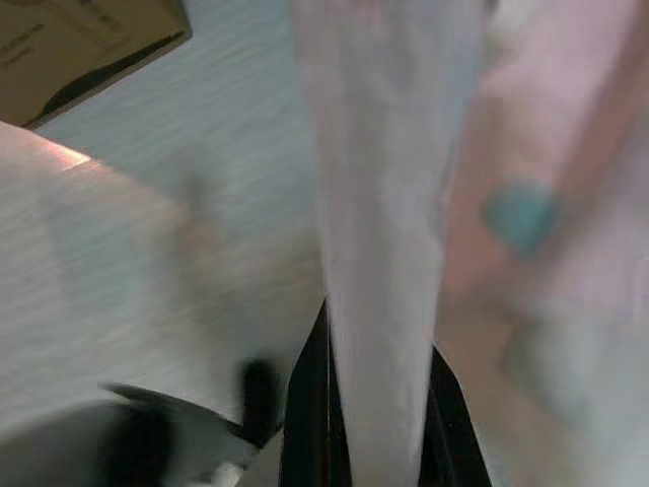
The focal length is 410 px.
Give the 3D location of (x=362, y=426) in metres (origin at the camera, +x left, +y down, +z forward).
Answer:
(-0.006, 0.032, 0.070)

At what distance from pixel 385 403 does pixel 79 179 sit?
869 mm

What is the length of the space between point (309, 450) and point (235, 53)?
77.0 cm

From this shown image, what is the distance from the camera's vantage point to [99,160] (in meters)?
0.78

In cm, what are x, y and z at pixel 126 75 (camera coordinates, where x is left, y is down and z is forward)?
(38.1, -30.9, 78.3)

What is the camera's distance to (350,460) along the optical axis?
6.7 cm

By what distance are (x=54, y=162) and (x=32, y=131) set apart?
9.5cm

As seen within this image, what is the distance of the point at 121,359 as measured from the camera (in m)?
0.71

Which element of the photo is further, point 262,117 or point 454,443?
point 262,117

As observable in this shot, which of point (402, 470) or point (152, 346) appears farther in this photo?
point (152, 346)

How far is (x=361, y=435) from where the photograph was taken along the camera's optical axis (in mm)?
70

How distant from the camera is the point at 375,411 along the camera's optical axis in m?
0.07

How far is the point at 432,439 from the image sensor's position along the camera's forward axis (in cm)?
6.5

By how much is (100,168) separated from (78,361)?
1.165ft

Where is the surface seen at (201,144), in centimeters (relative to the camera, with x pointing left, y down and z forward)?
(21.8, -16.3, 72.3)

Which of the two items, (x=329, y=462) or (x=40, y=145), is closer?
(x=329, y=462)

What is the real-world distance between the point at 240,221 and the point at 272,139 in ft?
0.48

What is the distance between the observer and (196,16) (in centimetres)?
75.7

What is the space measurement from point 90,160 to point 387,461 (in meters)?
0.87

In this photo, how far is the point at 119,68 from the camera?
30.64 inches

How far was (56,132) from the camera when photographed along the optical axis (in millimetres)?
814
